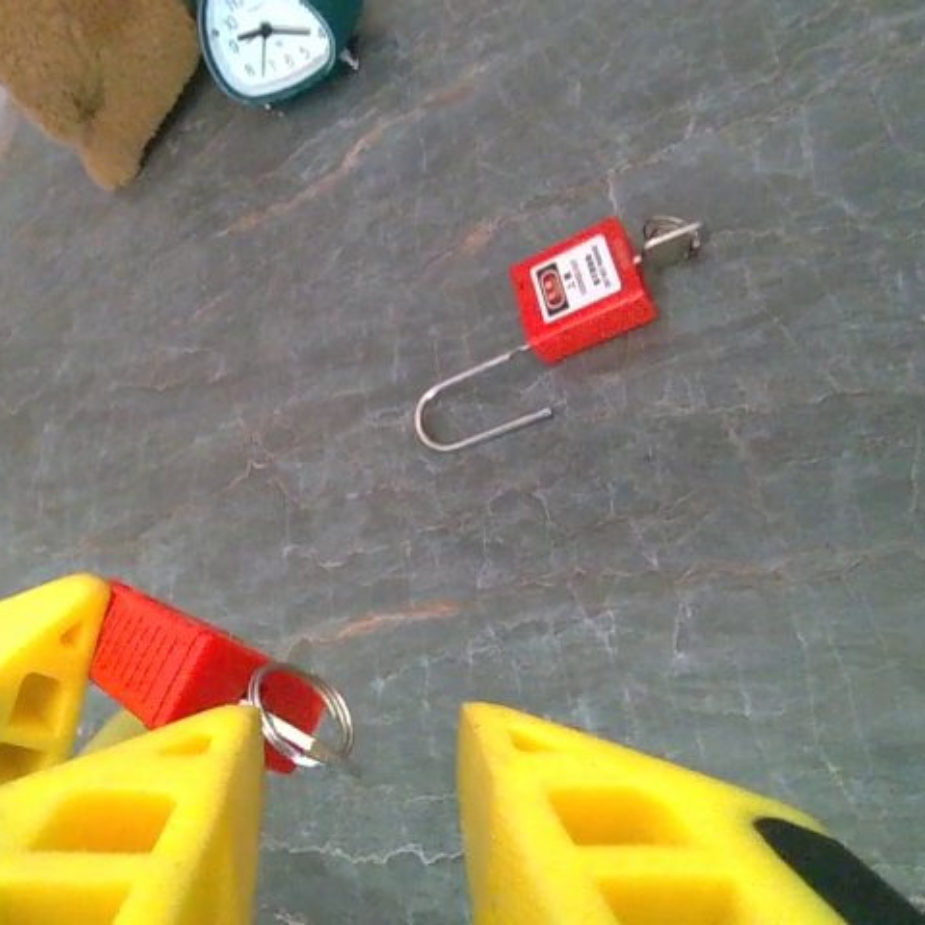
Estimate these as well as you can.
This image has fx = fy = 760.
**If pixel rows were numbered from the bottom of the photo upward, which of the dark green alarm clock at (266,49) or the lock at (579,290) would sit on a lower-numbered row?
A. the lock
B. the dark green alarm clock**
A. the lock

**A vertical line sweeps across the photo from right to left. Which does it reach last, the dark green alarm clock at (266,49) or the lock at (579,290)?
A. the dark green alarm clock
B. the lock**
A. the dark green alarm clock

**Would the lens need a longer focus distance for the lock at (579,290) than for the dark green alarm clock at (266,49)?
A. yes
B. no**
B. no

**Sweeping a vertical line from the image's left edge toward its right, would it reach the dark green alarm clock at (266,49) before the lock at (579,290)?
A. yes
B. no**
A. yes

